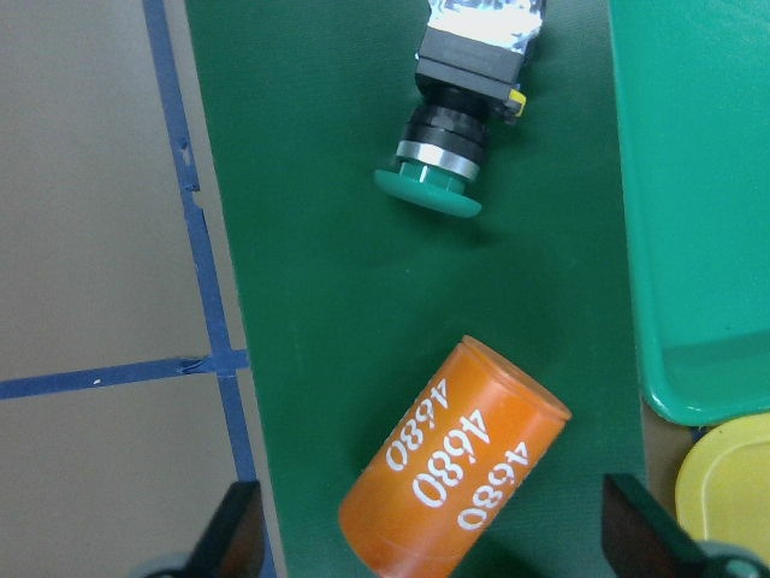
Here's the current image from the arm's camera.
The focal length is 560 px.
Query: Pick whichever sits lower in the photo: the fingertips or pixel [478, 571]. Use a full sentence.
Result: Pixel [478, 571] is lower in the photo.
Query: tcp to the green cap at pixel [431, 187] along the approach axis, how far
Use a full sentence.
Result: Along the tool axis, the green cap at pixel [431, 187] sits beyond the tool tip by 3.5 cm.
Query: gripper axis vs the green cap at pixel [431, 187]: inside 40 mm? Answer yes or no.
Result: no
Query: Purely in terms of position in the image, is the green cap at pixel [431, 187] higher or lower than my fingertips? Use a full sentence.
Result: The green cap at pixel [431, 187] is higher in the image.
